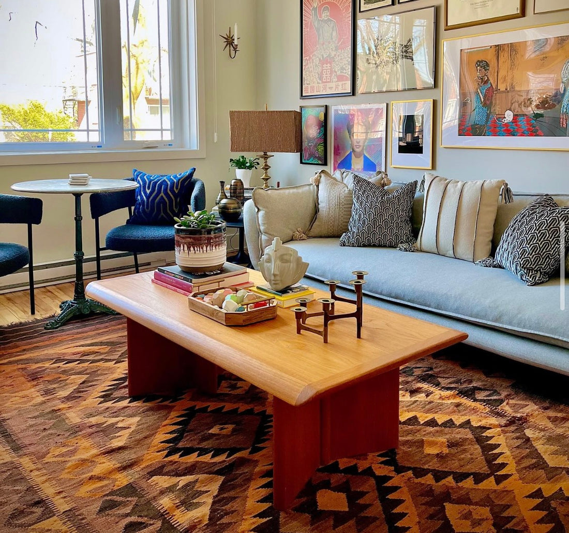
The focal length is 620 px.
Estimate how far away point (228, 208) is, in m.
4.137
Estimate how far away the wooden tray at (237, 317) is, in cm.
211.3
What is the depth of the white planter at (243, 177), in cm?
484.0
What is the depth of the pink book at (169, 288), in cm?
250.6
